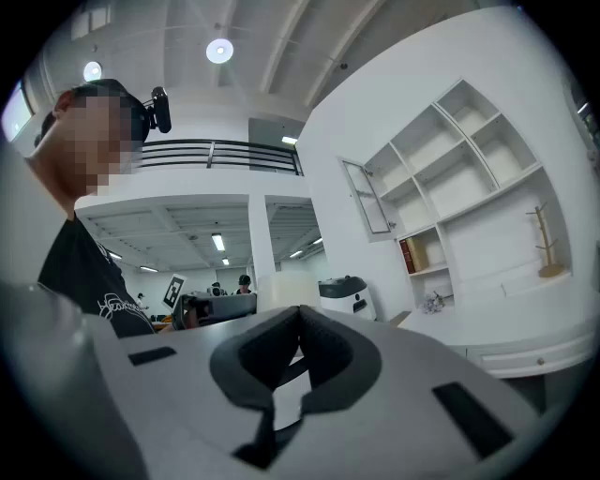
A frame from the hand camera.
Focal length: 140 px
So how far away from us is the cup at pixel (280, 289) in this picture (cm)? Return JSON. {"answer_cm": 15.8}
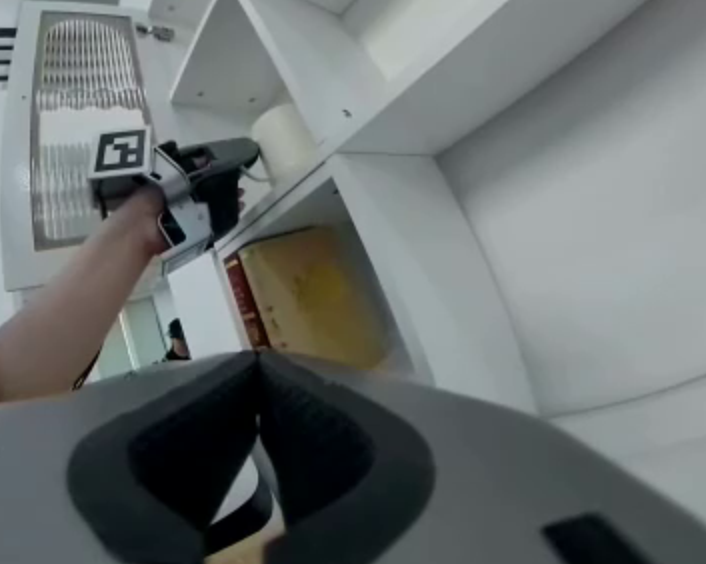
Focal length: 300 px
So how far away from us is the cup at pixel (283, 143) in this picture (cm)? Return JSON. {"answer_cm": 31.3}
